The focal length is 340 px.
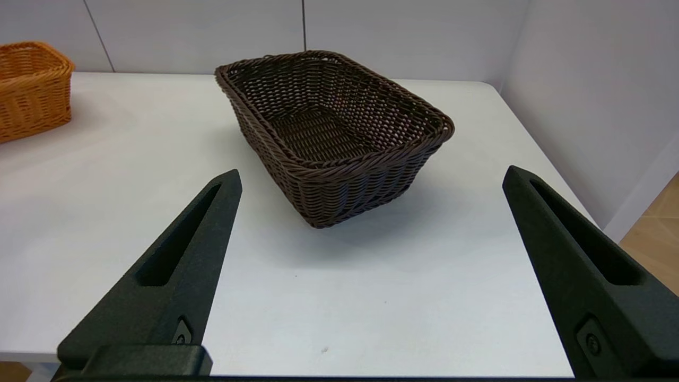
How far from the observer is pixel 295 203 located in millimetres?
360

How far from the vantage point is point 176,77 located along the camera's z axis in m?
0.69

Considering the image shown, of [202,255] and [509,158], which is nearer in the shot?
[202,255]

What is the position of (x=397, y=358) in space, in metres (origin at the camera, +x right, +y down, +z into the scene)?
(0.043, 0.124, 0.255)

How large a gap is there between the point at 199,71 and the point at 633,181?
2.422 feet

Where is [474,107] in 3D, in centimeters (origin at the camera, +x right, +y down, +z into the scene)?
(23.5, -14.9, 59.7)

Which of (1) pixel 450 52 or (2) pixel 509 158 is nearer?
(2) pixel 509 158

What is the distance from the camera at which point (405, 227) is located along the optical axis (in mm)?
365

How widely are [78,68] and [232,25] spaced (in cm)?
35.0

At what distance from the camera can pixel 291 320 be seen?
0.28 meters

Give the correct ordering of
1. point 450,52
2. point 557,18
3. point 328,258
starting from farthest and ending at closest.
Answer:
1. point 450,52
2. point 557,18
3. point 328,258

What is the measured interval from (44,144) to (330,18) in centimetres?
50.1

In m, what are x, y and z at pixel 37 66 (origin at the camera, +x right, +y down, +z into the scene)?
(-0.506, -0.212, 0.569)

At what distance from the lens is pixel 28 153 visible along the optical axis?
18.52 inches

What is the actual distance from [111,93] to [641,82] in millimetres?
796

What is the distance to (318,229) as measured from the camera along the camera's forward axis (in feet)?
1.18

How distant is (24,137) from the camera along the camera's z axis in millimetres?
500

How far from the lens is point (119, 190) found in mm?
408

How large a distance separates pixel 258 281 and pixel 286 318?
0.155 feet

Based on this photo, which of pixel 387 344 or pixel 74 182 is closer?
pixel 387 344

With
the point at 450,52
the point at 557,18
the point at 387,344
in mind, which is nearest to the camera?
the point at 387,344

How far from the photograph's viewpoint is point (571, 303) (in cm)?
8.5

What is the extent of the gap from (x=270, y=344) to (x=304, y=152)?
10.47 inches
